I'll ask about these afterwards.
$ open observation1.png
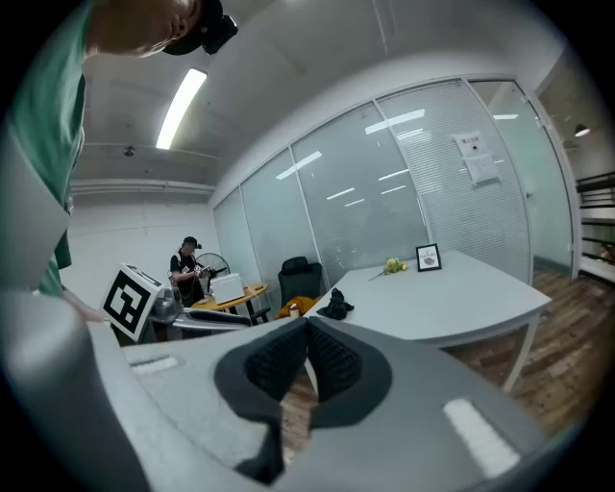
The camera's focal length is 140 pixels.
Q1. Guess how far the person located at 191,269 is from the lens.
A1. 1.63 m

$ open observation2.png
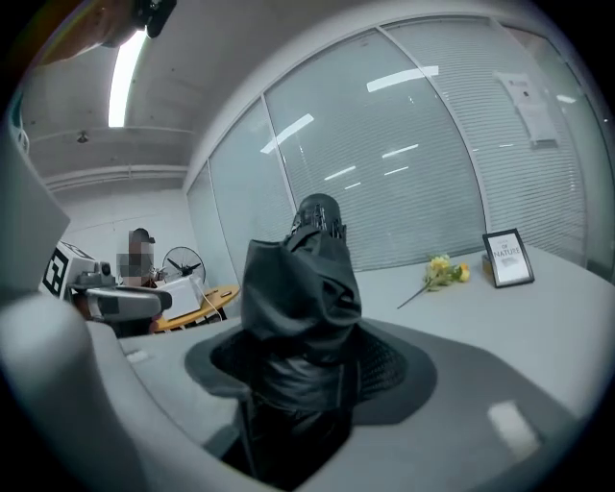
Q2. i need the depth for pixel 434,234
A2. 0.63 m

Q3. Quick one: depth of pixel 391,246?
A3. 0.76 m

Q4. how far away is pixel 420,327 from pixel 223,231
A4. 1.88 m

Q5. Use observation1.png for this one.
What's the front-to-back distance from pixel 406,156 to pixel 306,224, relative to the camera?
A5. 0.63 m

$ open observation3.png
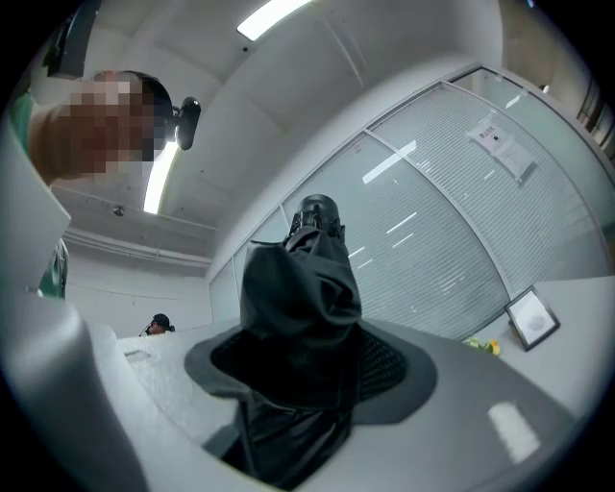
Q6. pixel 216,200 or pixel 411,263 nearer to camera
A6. pixel 411,263

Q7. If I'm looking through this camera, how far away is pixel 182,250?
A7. 2.59 m

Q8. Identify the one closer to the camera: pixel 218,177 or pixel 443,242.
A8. pixel 443,242

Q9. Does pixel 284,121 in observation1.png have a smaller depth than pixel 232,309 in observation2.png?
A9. yes

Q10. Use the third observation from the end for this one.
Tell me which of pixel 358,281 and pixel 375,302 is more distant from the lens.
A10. pixel 358,281

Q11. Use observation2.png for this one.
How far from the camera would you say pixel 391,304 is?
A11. 0.46 m

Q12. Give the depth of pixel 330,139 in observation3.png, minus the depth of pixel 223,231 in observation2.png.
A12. -0.28 m

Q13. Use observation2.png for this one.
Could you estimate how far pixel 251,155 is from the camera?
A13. 1.14 m

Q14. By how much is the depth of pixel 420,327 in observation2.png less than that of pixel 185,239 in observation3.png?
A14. 2.36 m

